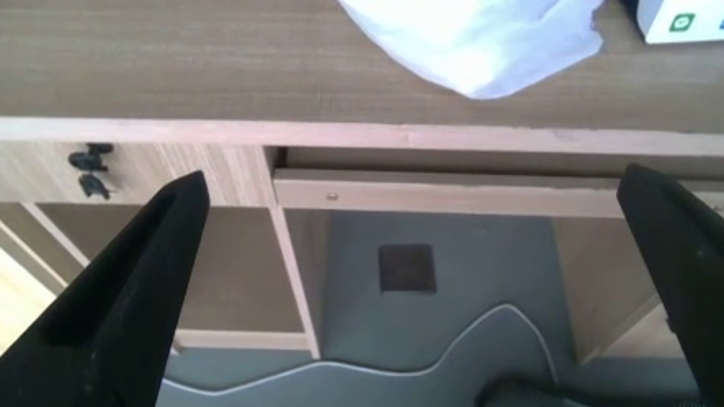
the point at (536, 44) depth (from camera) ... 414 mm
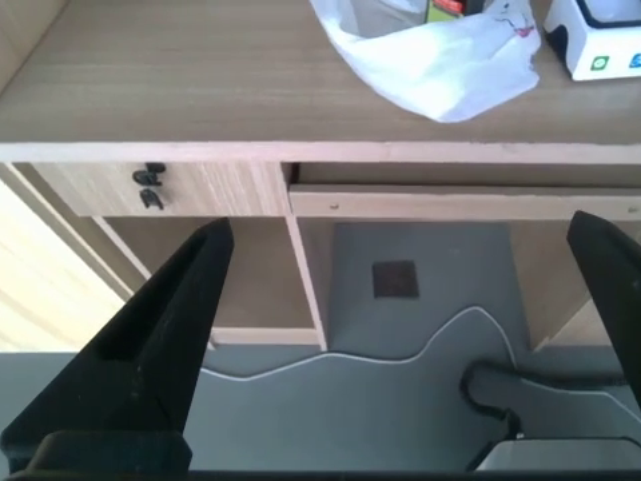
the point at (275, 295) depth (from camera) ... 1032 mm
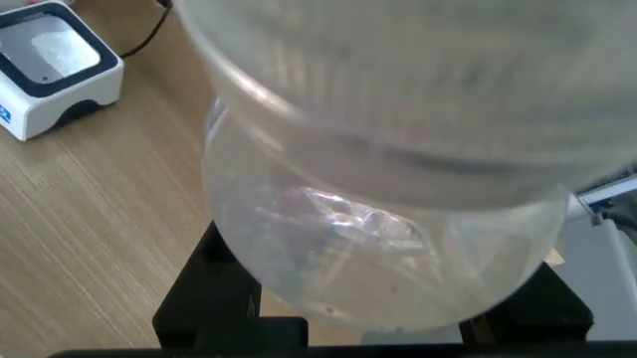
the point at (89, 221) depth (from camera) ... 321 mm
